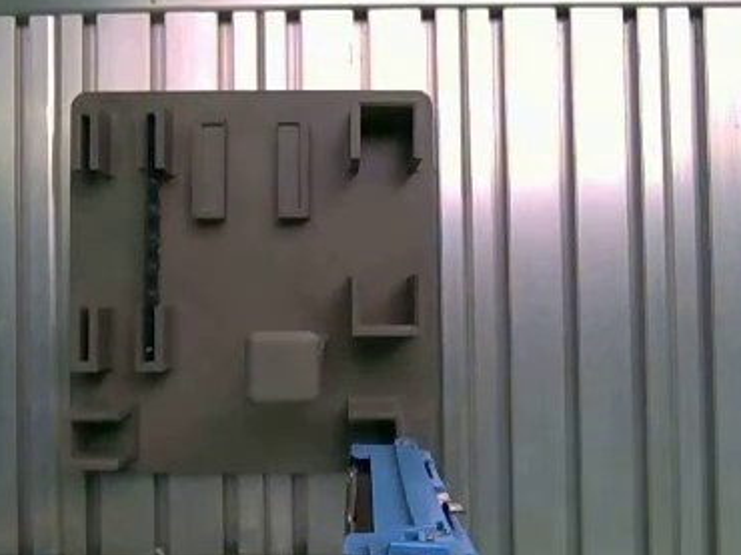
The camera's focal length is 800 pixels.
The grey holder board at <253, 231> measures 21 cm across.
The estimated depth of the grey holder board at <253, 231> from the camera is 45 cm.
